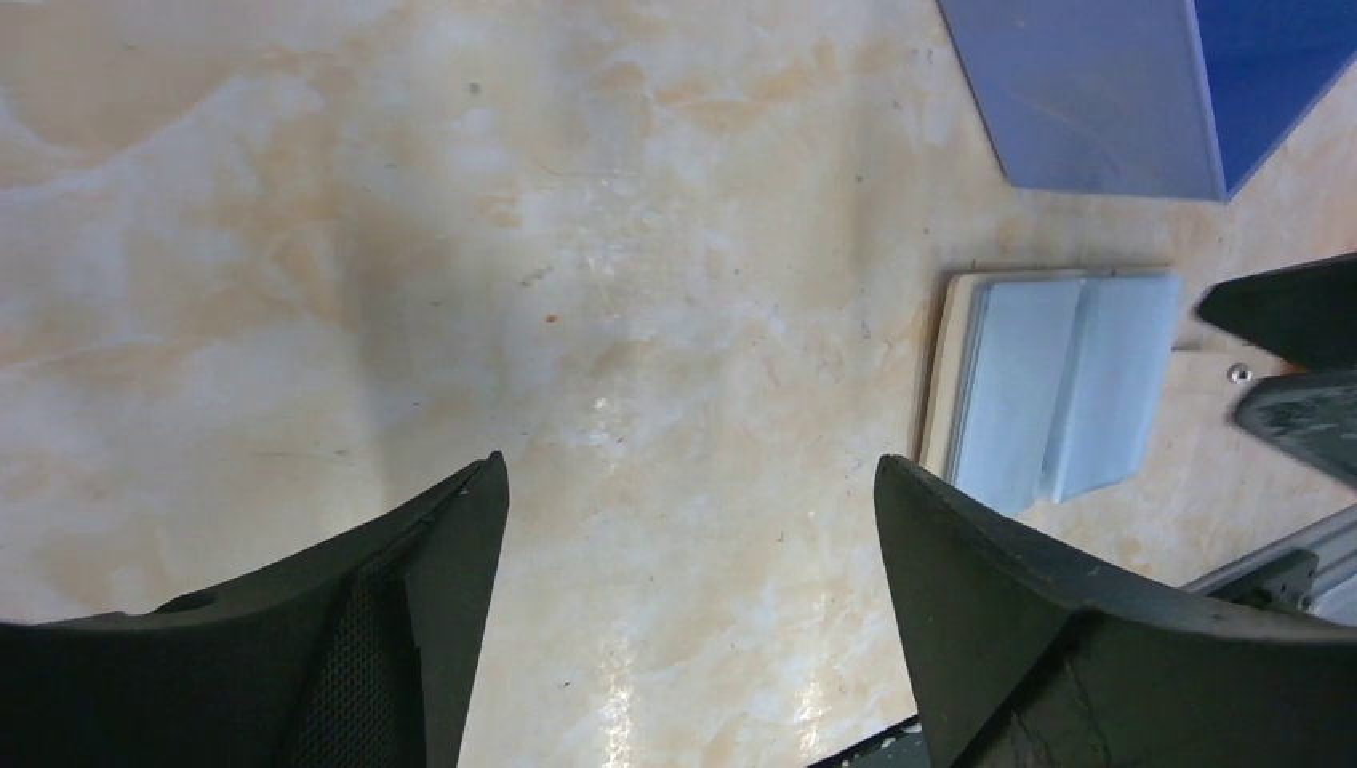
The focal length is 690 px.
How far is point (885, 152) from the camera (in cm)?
21.7
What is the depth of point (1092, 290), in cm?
27.4
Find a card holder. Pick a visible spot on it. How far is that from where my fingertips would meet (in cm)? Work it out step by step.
Where the fingertips would meet: at (689, 474), depth ~ 14.9 cm
Card holder: at (941, 368), depth ~ 24.5 cm
Ahead = object depth - fingertip depth = 24.5 - 14.9 = 9.6 cm
Right of the fingertips ~ 8.9 cm
Down from the fingertips ~ -2.5 cm
Straight-line distance = sqrt(ahead**2 + right**2 + down**2) = sqrt(9.6**2 + 8.9**2 + (-2.5)**2) = 13.3 cm
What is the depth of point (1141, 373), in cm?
30.7
